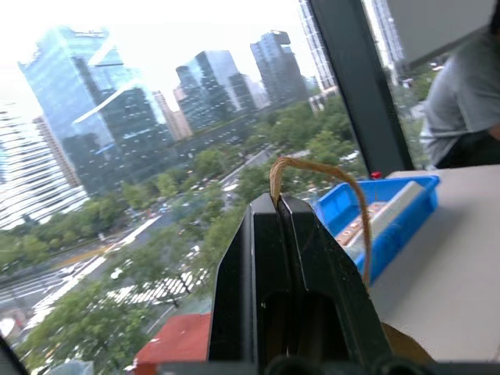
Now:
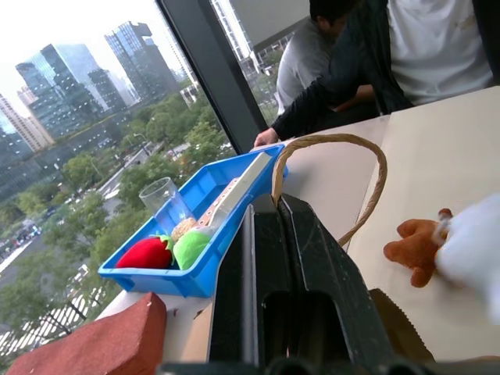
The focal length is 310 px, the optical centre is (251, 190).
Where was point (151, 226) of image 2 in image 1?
hidden
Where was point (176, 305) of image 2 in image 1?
hidden
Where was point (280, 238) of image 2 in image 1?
on the gripper
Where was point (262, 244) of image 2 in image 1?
on the gripper
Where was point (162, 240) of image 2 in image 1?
hidden
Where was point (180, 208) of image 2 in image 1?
hidden
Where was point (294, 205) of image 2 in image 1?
on the gripper
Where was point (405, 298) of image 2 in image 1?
out of view
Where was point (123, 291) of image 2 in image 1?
hidden
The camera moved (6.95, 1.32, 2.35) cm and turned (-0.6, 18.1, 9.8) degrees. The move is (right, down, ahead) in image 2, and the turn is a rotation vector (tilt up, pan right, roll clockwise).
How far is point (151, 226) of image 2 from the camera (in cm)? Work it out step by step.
Match in image 1: hidden, so can't triangulate
Depth ~ 58.7 cm
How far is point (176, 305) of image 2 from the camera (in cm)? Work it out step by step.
Match in image 1: hidden, so can't triangulate
Depth ~ 43.3 cm
